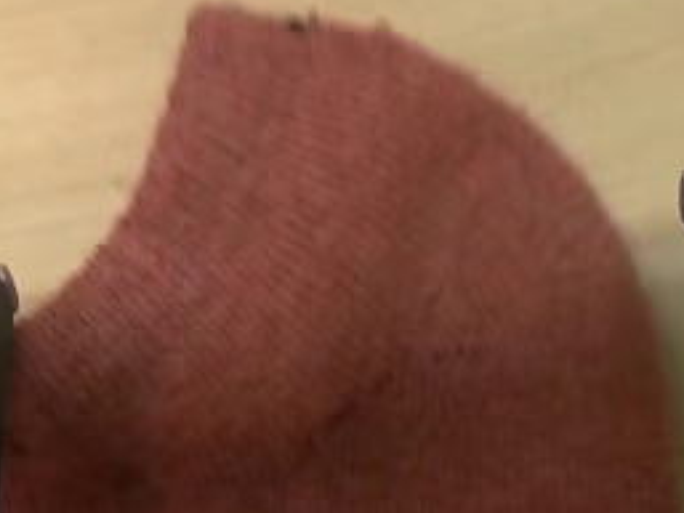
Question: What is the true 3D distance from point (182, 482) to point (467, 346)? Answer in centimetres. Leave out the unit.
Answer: 3

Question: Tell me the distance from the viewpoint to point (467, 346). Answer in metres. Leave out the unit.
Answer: 0.11

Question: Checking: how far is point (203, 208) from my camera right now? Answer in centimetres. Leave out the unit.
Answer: 11

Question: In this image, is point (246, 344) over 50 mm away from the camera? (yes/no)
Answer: Yes.

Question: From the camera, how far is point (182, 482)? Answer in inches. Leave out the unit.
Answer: 4

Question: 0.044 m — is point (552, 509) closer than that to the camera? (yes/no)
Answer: No.

